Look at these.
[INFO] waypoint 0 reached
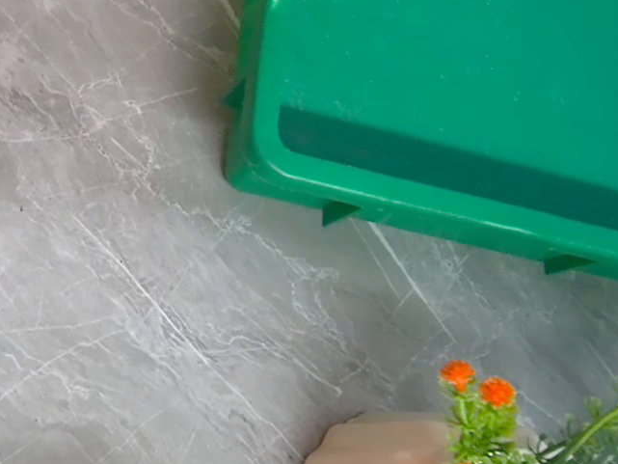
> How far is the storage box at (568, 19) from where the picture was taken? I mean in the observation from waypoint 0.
Roughly 17.9 inches.
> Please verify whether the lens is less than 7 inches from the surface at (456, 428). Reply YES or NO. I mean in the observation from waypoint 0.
NO.
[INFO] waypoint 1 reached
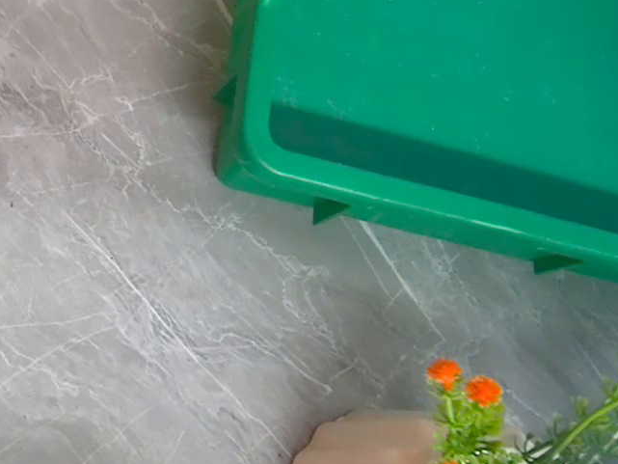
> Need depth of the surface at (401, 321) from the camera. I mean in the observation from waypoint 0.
Roughly 14.1 inches.
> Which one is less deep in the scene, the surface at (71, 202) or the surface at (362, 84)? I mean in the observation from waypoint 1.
The surface at (71, 202).
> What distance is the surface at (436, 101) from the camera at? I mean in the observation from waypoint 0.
Roughly 15.7 inches.
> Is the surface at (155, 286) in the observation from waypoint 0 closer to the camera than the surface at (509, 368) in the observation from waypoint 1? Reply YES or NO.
YES.
